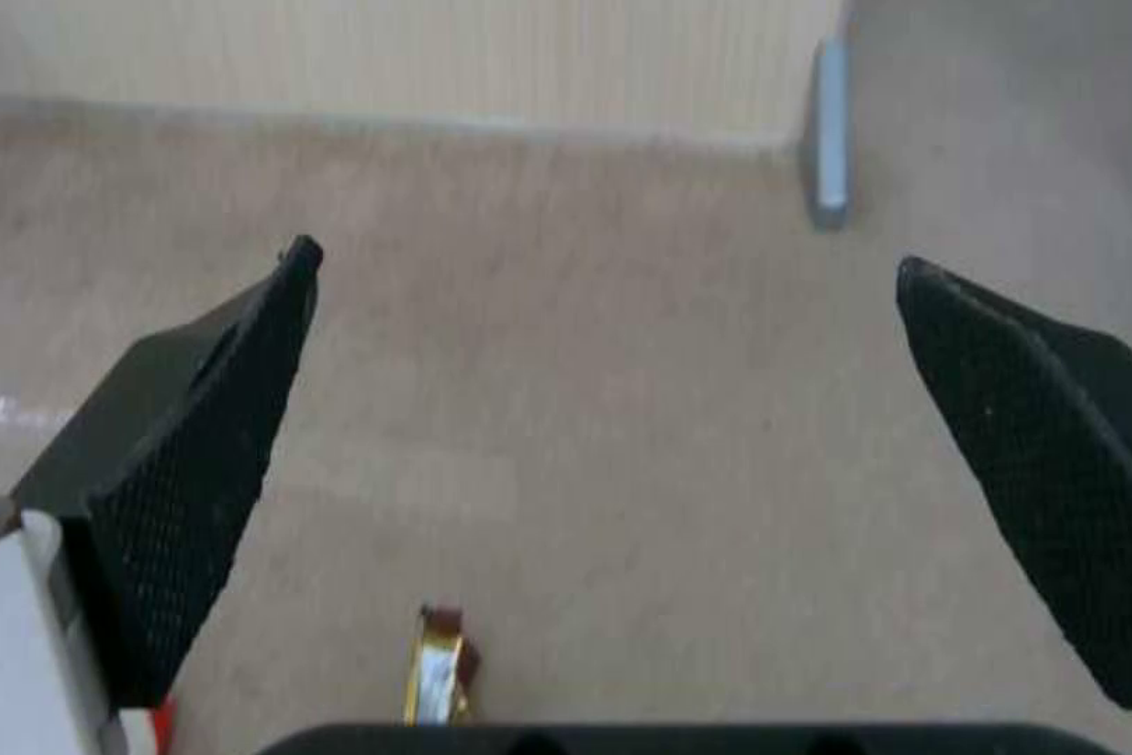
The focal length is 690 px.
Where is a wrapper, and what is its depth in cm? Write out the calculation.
Pixel: (440, 680)
Edges: (412, 664), (475, 672)
Span in pixels = √((475 - 412)² + (672 - 664)²) = 64 px
True span ≈ 4.0 cm
Depth = focal length · true span / span in pixels = 690 · 4.0 / 64 = 43.1 cm
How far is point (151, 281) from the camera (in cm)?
71.5
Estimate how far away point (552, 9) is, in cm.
82.6
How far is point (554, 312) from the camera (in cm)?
68.4
